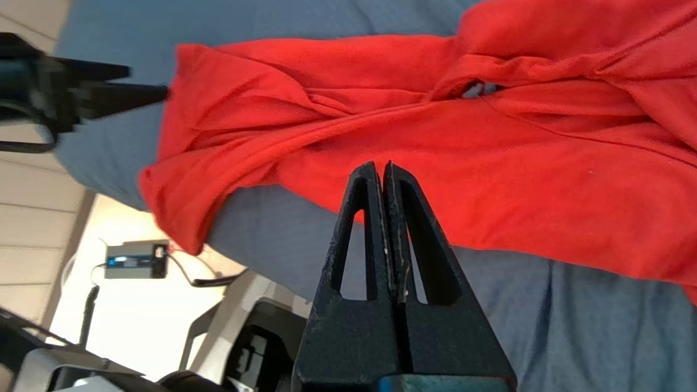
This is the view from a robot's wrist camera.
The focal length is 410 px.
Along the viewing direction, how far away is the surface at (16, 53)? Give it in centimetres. 27.1
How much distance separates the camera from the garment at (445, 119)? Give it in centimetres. 28.0
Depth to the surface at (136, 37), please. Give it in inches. 18.5
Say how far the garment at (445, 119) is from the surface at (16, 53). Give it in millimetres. 294
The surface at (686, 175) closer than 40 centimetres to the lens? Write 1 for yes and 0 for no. 1
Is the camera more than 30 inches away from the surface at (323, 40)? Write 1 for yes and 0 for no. 0
